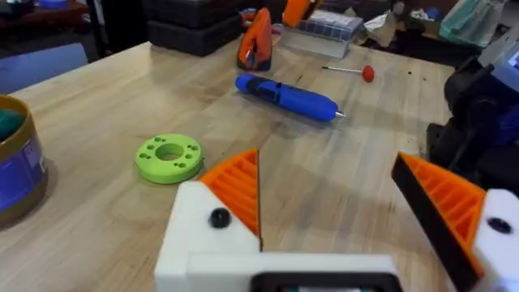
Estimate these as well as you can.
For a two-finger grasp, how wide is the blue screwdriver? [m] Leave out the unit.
0.044
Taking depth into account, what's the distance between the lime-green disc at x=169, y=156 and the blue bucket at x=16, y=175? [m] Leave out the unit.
0.173
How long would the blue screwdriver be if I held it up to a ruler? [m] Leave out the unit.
0.219
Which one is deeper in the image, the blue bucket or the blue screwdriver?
blue screwdriver
